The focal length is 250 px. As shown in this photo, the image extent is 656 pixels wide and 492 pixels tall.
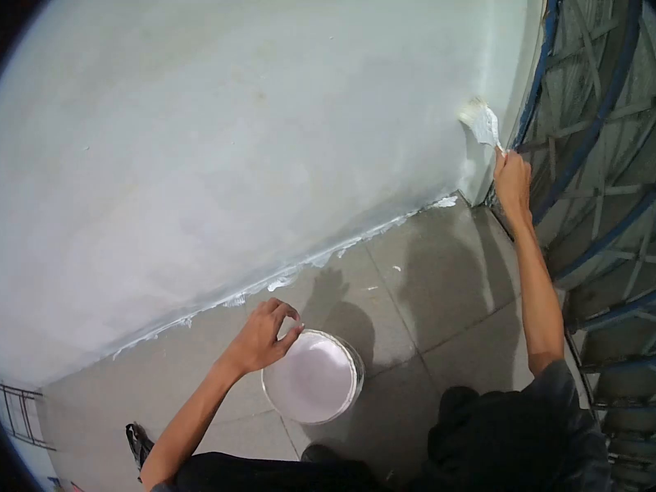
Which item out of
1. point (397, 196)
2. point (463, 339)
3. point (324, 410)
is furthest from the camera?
point (397, 196)

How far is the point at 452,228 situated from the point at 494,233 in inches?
5.21

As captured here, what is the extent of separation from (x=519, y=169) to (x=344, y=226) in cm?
45.1

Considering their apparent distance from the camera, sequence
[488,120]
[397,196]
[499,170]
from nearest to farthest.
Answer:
[499,170] → [488,120] → [397,196]

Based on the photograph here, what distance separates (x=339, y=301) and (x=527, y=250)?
0.47 meters

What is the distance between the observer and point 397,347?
0.57 m

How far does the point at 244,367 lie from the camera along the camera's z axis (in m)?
0.29

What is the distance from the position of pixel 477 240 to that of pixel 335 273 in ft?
1.36

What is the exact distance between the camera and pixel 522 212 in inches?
11.78

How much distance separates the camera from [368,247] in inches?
27.68

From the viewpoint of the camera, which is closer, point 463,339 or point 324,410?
point 324,410

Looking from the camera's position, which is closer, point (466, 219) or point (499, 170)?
point (499, 170)

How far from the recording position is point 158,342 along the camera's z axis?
0.74m

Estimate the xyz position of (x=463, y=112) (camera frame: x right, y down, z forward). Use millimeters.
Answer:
(283, -290, 428)

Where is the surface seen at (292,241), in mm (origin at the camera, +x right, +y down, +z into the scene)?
(-88, -11, 631)

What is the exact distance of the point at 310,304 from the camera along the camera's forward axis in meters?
0.67

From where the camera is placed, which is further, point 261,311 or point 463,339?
point 463,339

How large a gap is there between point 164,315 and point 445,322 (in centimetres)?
86.3

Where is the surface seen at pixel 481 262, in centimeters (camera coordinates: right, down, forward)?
(41.4, 4.3, 59.4)

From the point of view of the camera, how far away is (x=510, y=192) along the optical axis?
308 millimetres

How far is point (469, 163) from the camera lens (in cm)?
57.7

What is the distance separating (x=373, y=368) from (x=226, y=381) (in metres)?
0.40

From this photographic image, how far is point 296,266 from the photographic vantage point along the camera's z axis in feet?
2.42
